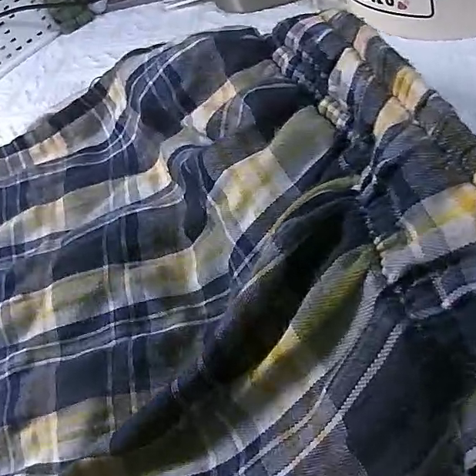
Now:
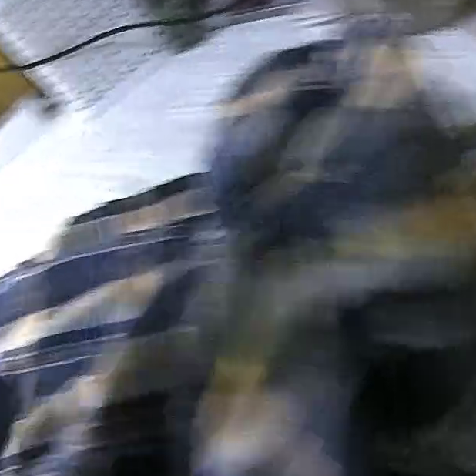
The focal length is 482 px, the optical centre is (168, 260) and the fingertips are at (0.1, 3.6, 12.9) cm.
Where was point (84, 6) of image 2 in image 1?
out of view
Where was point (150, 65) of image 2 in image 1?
[37, 43]
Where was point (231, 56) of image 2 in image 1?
[116, 31]
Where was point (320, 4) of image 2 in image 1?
out of view
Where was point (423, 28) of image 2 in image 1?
[272, 2]
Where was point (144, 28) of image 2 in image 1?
[35, 10]
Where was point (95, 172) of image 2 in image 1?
out of view
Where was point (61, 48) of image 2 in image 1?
out of view
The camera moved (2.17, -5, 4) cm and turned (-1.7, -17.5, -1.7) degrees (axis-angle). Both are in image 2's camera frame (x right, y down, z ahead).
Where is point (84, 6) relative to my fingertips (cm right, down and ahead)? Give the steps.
In image 1: out of view, so can't triangulate
Estimated depth ≈ 28.3 cm
Right of the camera ≈ -5.5 cm
Down from the camera ≈ -16.8 cm
From the fingertips = (right, down, depth) - fingertips = (-5.5, -16.8, 28.3) - (0.1, 3.6, 12.9) = (-5.6, -20.4, 15.4) cm
Would the fingertips close on that exact spot? no
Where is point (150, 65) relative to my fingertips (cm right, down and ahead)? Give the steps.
In image 1: (37, 43)
Lens distortion: too large to triangulate
Estimated depth ≈ 31.9 cm
Right of the camera ≈ -1.2 cm
Down from the camera ≈ -13.7 cm
From the fingertips = (right, down, depth) - fingertips = (-1.2, -13.7, 31.9) - (0.1, 3.6, 12.9) = (-1.3, -17.3, 19.0) cm
Would the fingertips close on that exact spot? no
